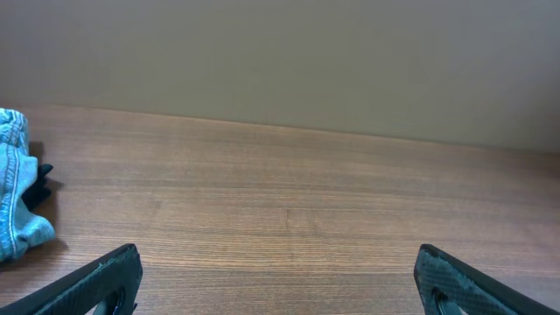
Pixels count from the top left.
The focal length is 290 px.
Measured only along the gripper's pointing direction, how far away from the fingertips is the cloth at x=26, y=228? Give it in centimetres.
12.7 cm.
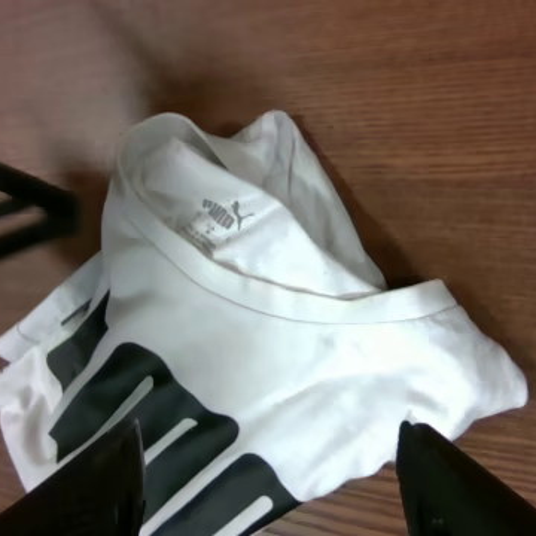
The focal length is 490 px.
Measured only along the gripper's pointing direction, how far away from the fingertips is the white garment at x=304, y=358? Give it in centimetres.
10.9 cm.
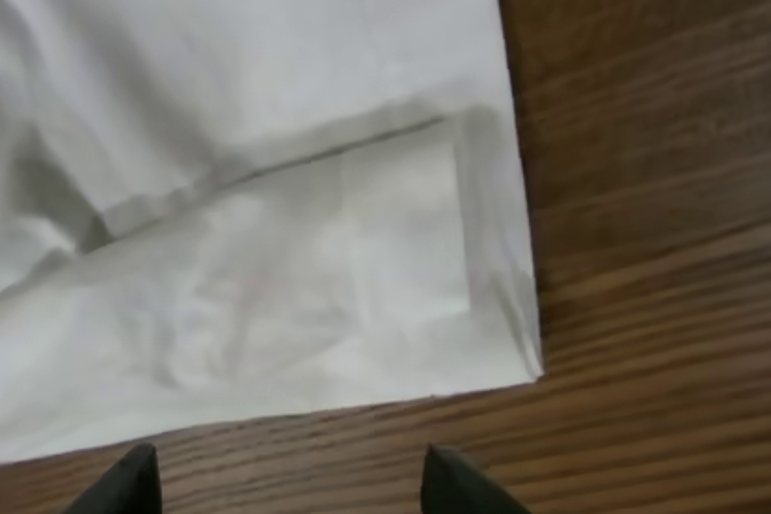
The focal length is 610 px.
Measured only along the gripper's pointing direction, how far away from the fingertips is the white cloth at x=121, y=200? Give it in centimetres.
8.1 cm.
